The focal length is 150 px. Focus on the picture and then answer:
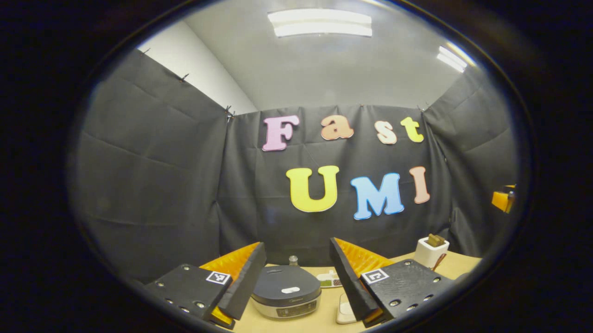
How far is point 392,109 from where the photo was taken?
1.08 metres

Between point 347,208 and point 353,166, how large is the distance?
317mm

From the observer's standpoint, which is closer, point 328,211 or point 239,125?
point 328,211

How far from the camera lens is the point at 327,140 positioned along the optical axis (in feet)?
3.46

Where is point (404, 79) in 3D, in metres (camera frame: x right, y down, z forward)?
(1.970, -1.830, 1.703)

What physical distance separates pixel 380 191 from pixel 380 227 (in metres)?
0.27

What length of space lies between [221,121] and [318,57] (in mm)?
2118

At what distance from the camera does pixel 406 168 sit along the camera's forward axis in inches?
33.90

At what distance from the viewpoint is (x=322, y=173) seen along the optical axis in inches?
37.55

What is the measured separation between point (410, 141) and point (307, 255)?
1.23 metres

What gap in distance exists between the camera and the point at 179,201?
662mm

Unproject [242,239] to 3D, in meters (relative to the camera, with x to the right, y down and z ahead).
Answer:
(-0.387, 0.585, 0.888)

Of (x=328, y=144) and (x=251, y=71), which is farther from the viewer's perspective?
(x=251, y=71)

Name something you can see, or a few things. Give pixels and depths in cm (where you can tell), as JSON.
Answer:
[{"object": "small bottle", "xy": [292, 260], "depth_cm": 64.0}, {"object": "wooden table", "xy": [324, 314]}]

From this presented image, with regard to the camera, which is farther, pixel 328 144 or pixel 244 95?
pixel 244 95

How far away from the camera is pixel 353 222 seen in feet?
2.66

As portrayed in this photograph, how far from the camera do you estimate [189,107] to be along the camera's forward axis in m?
0.82

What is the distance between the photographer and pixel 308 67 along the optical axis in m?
2.13
